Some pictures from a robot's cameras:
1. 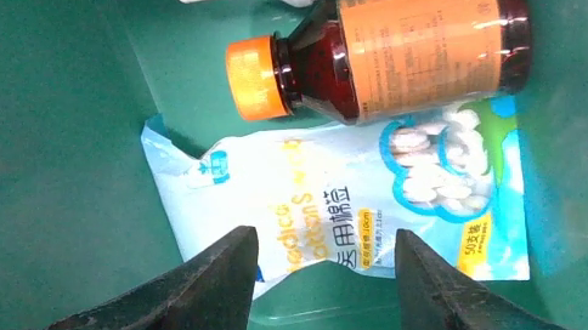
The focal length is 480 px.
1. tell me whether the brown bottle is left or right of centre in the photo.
Right.
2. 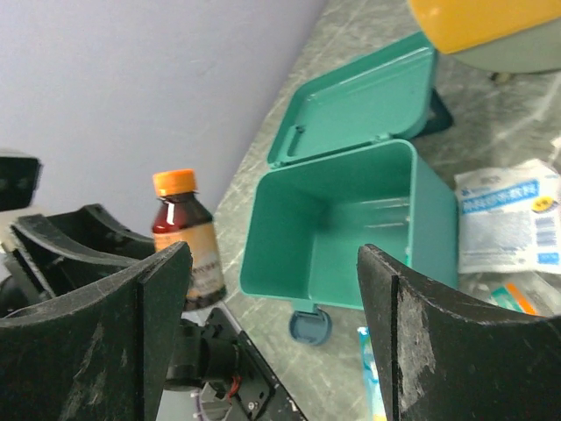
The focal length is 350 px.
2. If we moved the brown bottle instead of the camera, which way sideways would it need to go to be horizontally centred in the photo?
Right.
